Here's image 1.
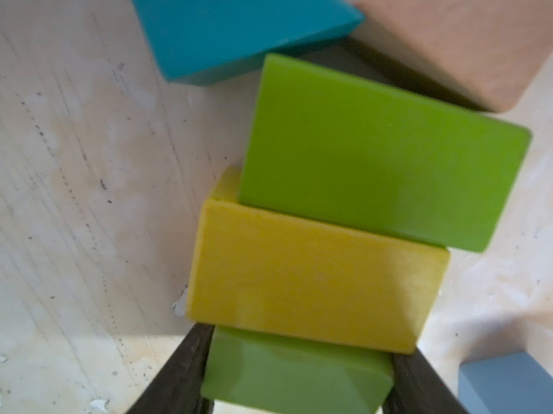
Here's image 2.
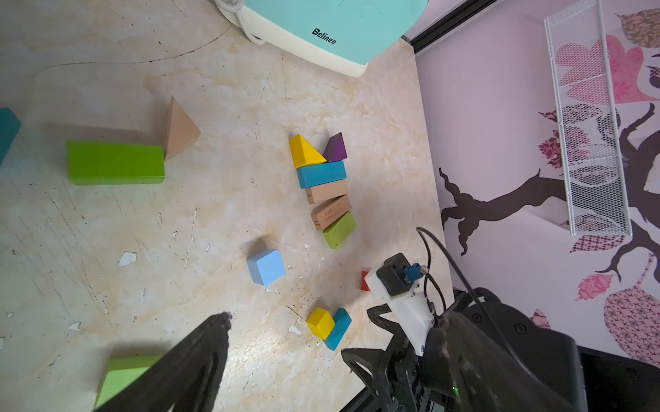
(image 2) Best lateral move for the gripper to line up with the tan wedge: left.
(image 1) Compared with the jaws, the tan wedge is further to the right in the image.
